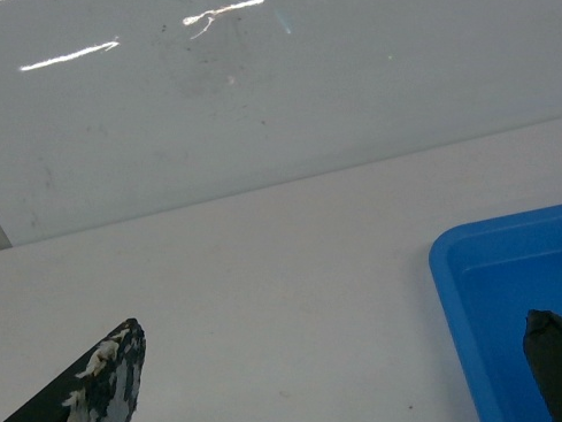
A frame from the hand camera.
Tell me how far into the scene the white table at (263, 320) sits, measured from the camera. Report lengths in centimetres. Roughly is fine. 39 cm
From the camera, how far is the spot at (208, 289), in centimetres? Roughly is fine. 44 cm
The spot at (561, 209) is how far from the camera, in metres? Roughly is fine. 0.35 m
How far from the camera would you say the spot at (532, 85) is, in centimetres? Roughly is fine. 49 cm
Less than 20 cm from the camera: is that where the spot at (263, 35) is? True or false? false
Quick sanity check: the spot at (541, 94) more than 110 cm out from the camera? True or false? false
